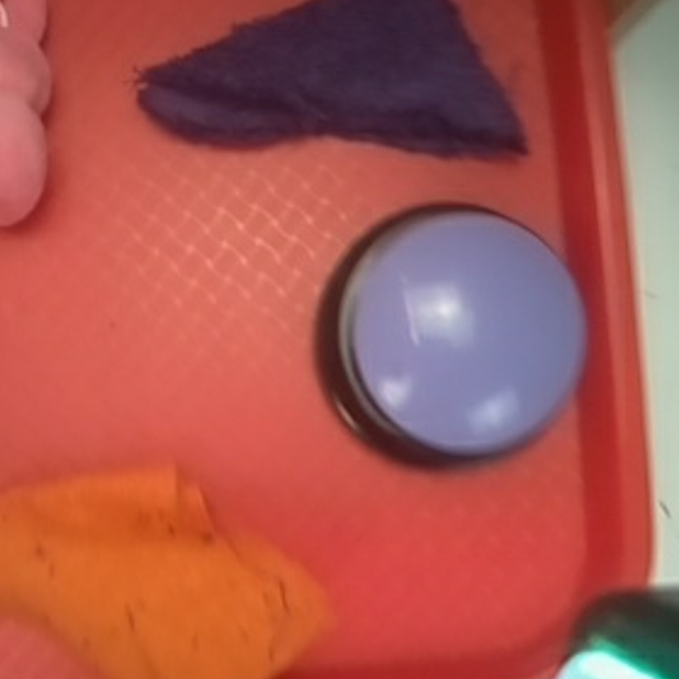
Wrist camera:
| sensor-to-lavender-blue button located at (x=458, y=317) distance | 242 mm |
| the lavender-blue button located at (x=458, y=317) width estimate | 76 mm |
